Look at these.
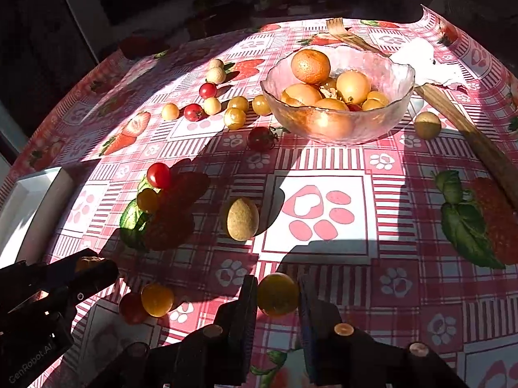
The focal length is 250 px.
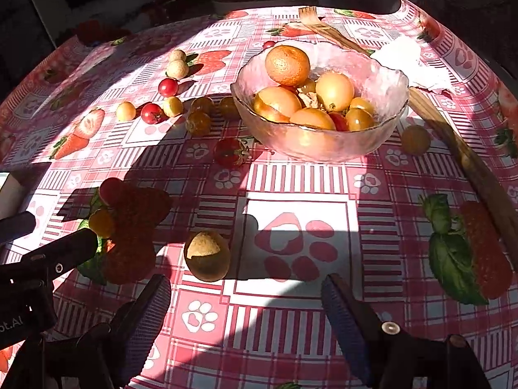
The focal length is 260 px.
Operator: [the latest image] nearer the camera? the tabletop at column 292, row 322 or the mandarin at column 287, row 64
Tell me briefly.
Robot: The tabletop is closest.
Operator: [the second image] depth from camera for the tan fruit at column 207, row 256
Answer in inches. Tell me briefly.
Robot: Roughly 5.0 inches.
